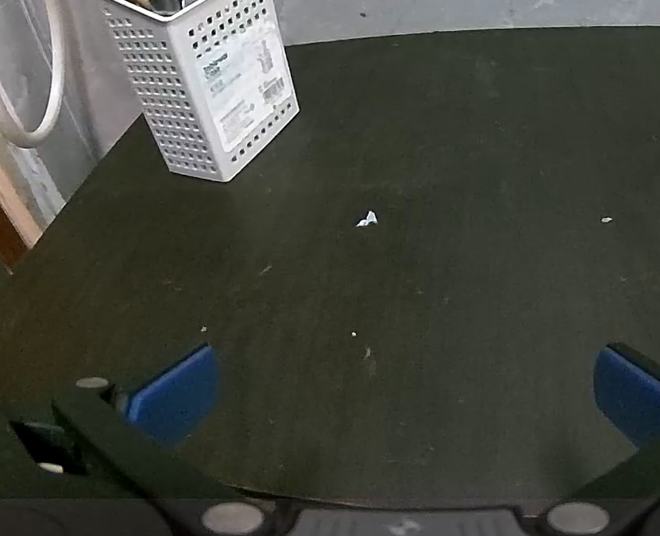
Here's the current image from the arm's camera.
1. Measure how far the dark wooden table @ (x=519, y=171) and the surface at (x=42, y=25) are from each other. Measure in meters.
0.644 meters.
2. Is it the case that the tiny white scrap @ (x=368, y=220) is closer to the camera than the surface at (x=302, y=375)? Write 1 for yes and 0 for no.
0
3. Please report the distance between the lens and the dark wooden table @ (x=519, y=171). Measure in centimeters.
37.6 centimeters.
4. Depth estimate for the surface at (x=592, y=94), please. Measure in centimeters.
41.9 centimeters.
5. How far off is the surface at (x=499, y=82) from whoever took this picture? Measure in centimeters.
46.0 centimeters.
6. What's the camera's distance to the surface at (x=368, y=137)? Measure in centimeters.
44.3 centimeters.
